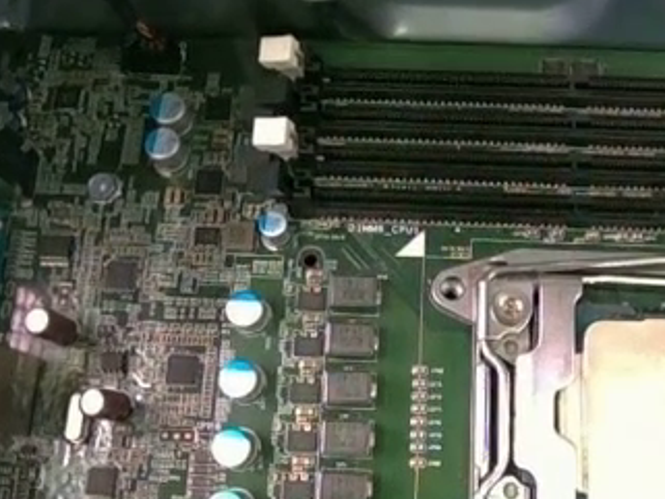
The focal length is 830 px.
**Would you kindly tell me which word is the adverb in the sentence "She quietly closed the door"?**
Quietly

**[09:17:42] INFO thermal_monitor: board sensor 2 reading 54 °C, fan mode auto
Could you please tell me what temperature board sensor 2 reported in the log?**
54 °C

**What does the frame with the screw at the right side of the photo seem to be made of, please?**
It seems to be made of shiny metal.

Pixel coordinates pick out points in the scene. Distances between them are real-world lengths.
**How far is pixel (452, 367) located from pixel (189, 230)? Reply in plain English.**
In the real scene, pixel (452, 367) and pixel (189, 230) are separated by 6.7 cm, point to point.

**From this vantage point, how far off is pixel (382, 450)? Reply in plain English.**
Pixel (382, 450) lies at roughly 17.5 cm from the camera.

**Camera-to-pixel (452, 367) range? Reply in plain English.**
Judging by eye, pixel (452, 367) is 17.8 cm from the camera.

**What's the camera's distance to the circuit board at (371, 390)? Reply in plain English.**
The circuit board at (371, 390) lies at roughly 17.5 cm from the camera.

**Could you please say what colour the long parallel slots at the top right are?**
Black

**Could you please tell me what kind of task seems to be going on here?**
Working on computer hardware

